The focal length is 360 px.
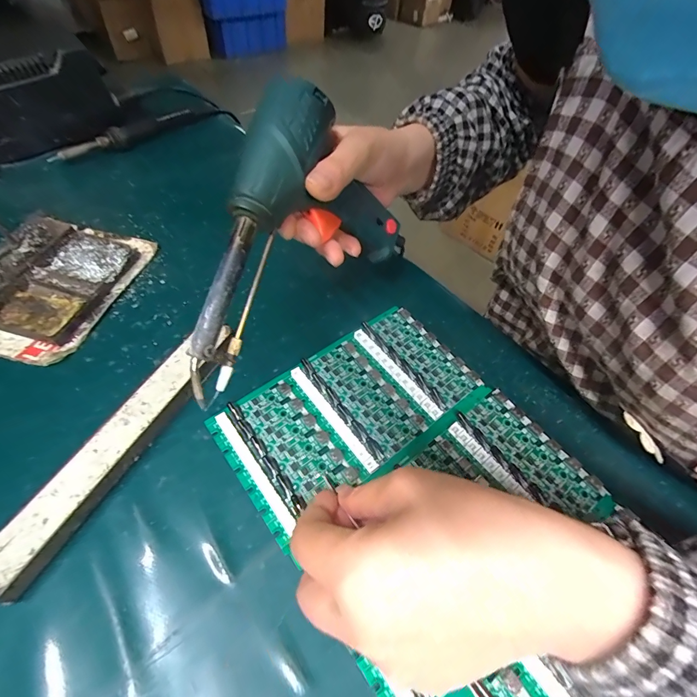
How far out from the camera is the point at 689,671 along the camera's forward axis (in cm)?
11.9

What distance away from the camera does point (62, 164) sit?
1.348ft

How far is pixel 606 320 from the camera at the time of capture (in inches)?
8.13

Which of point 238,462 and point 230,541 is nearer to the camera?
point 230,541

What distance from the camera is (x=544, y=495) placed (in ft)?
0.79

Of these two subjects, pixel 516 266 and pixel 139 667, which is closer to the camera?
pixel 139 667

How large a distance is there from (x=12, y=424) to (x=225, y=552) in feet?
0.60

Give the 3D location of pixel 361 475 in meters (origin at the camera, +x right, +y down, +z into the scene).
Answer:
(0.009, 0.086, 0.244)

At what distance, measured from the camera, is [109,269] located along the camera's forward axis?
318 mm

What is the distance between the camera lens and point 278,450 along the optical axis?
0.25 meters

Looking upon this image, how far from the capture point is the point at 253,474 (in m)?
0.24

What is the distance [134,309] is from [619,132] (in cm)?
35.5

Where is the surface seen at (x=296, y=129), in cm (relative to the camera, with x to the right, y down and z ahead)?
(-2.9, -12.3, 20.4)

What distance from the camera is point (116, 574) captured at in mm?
206

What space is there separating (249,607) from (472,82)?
442mm

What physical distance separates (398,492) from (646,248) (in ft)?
0.56

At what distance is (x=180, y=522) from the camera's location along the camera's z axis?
0.733 feet

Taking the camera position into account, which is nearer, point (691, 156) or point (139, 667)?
point (691, 156)

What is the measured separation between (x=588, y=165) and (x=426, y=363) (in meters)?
0.17

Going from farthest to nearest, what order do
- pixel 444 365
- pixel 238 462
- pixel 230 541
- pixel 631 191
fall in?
pixel 444 365 → pixel 238 462 → pixel 230 541 → pixel 631 191

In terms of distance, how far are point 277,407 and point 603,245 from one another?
226 mm

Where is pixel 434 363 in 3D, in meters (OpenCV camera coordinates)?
(0.071, 0.012, 0.298)

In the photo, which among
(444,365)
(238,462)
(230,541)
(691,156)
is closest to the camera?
(691,156)
